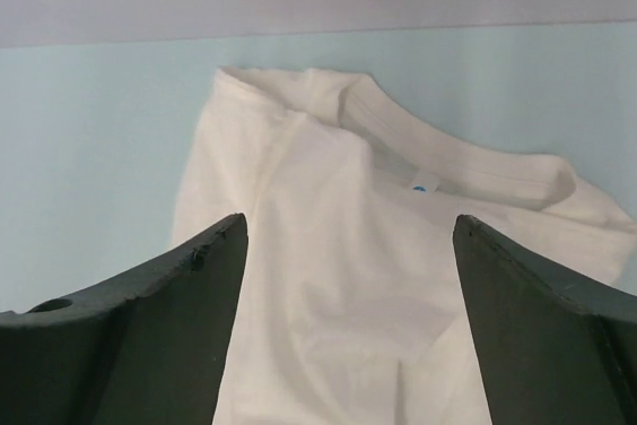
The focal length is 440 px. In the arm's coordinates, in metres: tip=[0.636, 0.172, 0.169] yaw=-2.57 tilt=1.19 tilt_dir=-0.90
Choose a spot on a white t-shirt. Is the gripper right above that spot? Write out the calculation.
White t-shirt: pixel (351, 346)
Spot straight below the gripper: (407, 261)
Offset right in the picture ≈ -0.032 m
Offset up in the picture ≈ -0.048 m
Picture right, in the arm's axes = (cos(yaw), sin(yaw)) = (cos(-2.57), sin(-2.57)) = (-0.841, -0.541)
Picture up, in the arm's axes = (-sin(yaw), cos(yaw)) = (0.541, -0.841)
Move = offset right × picture right + offset up × picture up = -0.032 × (-0.841, -0.541) + (-0.048) × (0.541, -0.841) = (0.001, 0.058) m
Target = tip + move = (0.636, 0.172) + (0.001, 0.058) = (0.637, 0.230) m
Distance to move = √(0.001² + 0.058²) = 0.058 m
Lined up (within 0.02 m)? 0.058 ≥ 0.02, so no
